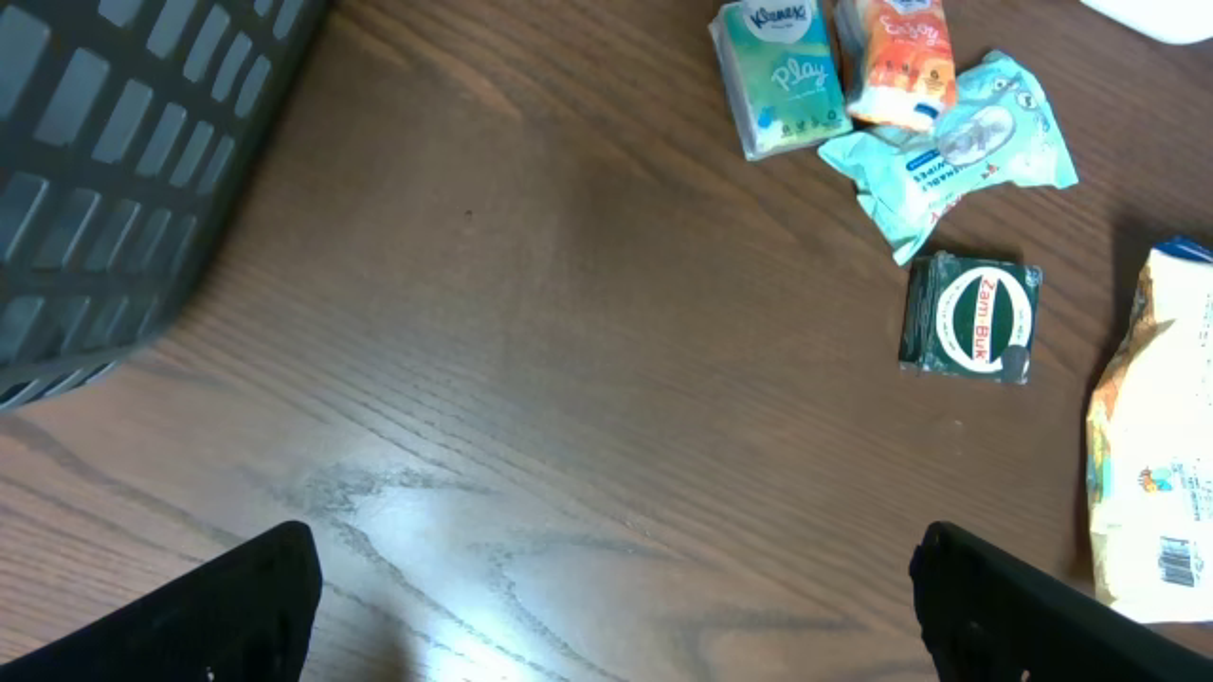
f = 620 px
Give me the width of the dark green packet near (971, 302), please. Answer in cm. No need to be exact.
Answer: 6 cm
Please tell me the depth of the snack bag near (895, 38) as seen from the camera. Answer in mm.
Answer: 288 mm
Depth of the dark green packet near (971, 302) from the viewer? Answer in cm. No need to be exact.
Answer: 32 cm
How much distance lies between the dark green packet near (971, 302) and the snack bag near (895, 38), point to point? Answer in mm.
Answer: 138 mm
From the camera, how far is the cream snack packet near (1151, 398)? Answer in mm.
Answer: 340 mm
